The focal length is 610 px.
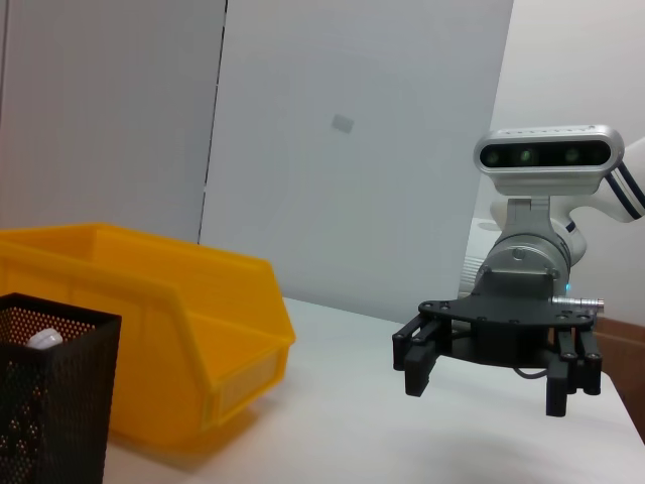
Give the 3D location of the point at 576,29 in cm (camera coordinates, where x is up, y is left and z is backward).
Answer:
(84.9, -103.0, -244.7)

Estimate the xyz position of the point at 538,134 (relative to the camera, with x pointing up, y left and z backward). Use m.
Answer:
(0.072, -0.146, -0.406)

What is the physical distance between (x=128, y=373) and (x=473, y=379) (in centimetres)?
39.6

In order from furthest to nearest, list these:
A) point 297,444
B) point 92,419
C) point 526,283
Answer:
point 297,444 > point 526,283 > point 92,419

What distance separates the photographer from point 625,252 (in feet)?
8.406

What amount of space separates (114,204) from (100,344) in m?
0.429

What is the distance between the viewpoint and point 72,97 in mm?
636

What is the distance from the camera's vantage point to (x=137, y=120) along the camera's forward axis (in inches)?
29.46

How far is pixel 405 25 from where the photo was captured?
2.815ft

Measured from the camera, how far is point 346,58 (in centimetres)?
87.9

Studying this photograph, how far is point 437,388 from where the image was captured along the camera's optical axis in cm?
63.1

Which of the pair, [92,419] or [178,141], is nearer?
[92,419]

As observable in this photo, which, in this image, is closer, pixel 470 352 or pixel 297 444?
pixel 470 352

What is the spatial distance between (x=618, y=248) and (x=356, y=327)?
7.016ft

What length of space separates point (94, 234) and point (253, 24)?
1.529ft

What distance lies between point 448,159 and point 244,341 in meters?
0.468

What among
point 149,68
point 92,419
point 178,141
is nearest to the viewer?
point 92,419

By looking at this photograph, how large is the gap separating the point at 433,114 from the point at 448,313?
21.07 inches

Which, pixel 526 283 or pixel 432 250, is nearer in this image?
pixel 526 283

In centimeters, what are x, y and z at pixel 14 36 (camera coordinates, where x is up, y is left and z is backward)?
(18.6, 26.9, -55.3)

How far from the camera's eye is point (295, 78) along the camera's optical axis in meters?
0.898

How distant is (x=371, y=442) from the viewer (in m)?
0.492

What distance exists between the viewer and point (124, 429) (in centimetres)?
43.6
